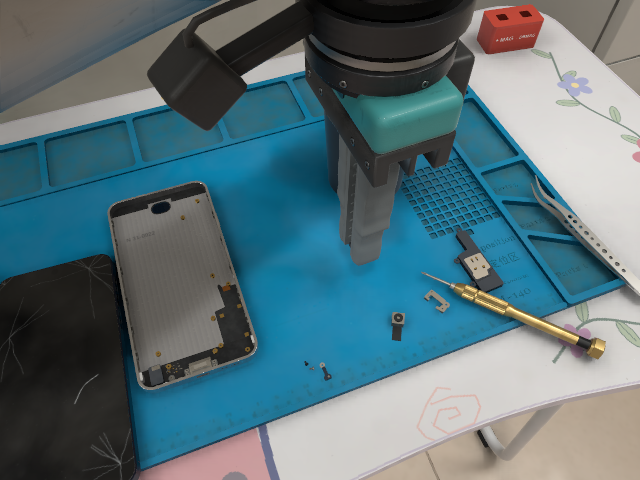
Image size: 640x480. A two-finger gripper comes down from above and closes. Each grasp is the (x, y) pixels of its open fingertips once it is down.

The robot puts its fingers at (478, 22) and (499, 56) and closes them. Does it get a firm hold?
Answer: Yes

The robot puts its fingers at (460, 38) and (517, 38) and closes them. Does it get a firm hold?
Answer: No

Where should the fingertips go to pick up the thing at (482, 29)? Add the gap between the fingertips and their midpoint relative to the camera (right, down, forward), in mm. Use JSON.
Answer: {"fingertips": [[475, 25], [539, 48]], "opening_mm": 68, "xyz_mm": [187, -203, 529]}

